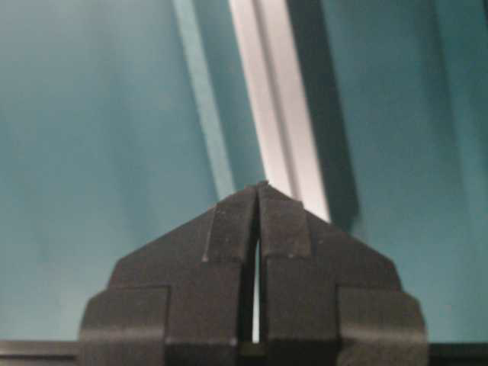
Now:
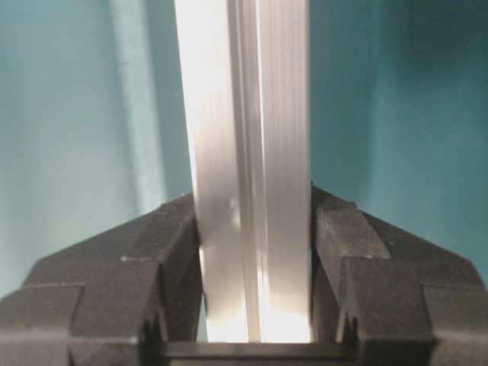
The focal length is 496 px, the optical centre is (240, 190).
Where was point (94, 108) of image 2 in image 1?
[170, 137]
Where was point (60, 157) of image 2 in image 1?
[150, 177]
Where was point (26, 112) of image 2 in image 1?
[125, 149]
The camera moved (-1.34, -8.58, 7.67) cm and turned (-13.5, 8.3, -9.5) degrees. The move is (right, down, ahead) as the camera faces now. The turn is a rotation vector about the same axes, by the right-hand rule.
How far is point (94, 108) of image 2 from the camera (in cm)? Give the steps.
In image 1: (170, 137)
Lens distortion: small
Corrected for the turn = (170, 137) rotated by (13.5, -8.3, 9.5) degrees = (109, -9)
Disparity in y = -9 - 108 = -117 px
Pixels from centre = -9 - 190 = -199 px
Depth = (focal length · move down - pixels from centre · move ahead) / disparity = (496 · (-8.58) - (-199) · 7.67) / (-117) = (-4255.68 - (-1526.33)) / (-117) = -2729.35 / (-117) = 23.3 cm
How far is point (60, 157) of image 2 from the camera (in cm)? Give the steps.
In image 1: (150, 177)
Lens distortion: small
Corrected for the turn = (150, 177) rotated by (13.5, -8.3, 9.5) degrees = (82, 32)
Disparity in y = 32 - 157 = -125 px
Pixels from centre = 32 - 190 = -158 px
Depth = (focal length · move down - pixels from centre · move ahead) / disparity = (496 · (-8.58) - (-158) · 7.67) / (-125) = (-4255.68 - (-1211.86)) / (-125) = -3043.82 / (-125) = 24.4 cm
